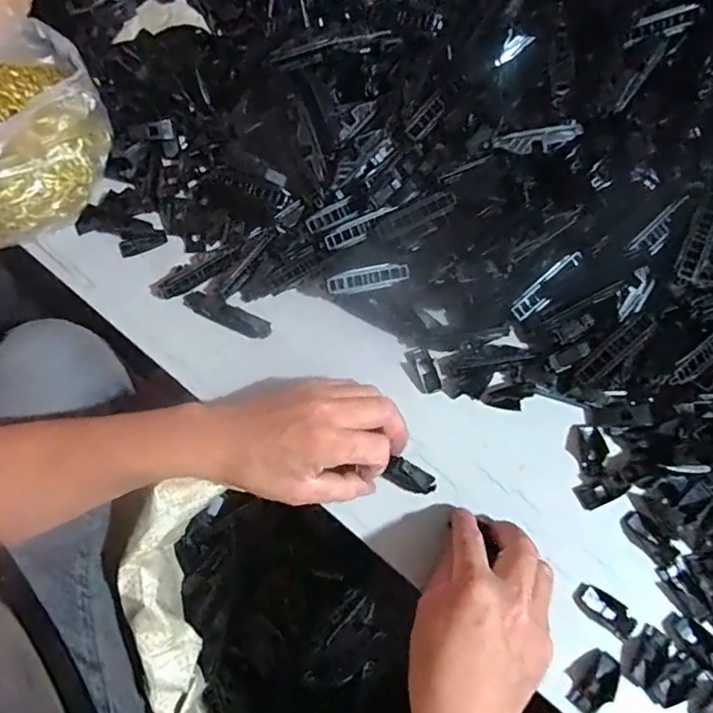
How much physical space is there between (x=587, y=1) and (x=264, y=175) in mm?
318

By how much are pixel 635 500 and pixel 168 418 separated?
1.209ft

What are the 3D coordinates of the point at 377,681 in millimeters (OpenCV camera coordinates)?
(20, 306, 508)

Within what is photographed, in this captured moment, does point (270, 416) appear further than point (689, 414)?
No

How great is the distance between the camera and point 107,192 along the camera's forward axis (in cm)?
52.1

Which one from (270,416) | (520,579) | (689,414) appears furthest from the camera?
(689,414)

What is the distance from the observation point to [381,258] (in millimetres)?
487

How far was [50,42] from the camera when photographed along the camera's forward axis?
1.601ft

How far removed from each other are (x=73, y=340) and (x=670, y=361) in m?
0.520

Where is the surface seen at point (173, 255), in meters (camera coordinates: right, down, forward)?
(-0.173, -0.096, 0.510)

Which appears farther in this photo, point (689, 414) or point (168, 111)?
point (168, 111)

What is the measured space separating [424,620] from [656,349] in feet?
0.929

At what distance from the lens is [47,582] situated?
0.453 m

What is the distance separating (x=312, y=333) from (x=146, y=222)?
19.2 cm

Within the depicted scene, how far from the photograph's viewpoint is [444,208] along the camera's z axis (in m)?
0.481

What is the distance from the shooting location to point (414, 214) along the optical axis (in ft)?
1.592

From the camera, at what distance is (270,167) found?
0.519 metres

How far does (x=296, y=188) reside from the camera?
514mm

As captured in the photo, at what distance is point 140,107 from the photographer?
554mm

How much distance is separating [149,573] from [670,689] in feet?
1.356

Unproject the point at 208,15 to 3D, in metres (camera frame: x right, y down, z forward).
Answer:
(-0.157, -0.362, 0.573)

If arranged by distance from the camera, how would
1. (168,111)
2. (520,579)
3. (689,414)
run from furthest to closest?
(168,111) > (689,414) > (520,579)

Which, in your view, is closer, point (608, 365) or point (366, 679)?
point (608, 365)
